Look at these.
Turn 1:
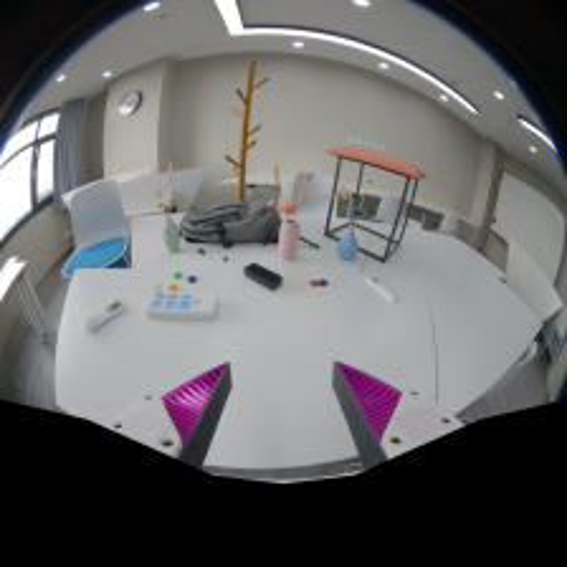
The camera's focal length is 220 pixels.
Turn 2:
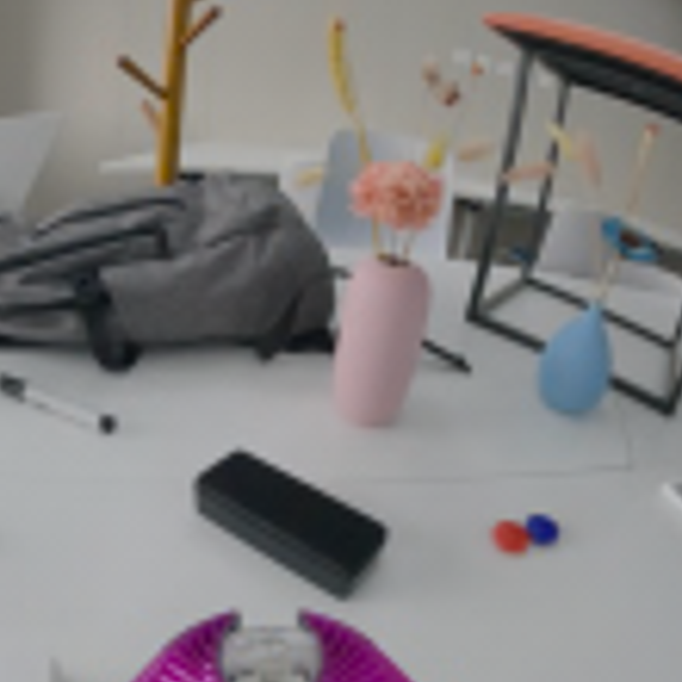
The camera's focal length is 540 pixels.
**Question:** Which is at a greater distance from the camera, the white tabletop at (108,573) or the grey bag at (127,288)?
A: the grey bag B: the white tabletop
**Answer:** A

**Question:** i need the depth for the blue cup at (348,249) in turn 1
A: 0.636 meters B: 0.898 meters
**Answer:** B

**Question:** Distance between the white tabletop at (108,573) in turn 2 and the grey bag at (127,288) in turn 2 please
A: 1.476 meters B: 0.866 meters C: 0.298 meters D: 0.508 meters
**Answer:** C

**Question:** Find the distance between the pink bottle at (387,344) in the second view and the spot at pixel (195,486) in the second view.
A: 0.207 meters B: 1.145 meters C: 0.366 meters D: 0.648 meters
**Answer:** A

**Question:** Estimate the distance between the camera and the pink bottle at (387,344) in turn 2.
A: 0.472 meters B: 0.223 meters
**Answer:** A

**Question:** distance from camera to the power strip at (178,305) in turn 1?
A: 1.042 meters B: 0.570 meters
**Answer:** B

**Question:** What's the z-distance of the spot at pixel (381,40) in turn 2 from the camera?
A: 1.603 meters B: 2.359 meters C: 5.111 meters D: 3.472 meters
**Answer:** B

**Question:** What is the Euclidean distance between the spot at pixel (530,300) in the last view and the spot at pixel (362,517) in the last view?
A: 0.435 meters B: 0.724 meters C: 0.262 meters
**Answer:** B

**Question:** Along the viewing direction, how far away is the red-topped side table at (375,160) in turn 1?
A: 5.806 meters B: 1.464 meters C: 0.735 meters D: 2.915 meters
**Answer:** C

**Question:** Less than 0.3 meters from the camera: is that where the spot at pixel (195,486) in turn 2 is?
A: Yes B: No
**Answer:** B

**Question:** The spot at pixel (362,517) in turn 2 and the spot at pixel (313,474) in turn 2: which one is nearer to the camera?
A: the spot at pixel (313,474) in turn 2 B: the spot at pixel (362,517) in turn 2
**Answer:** B

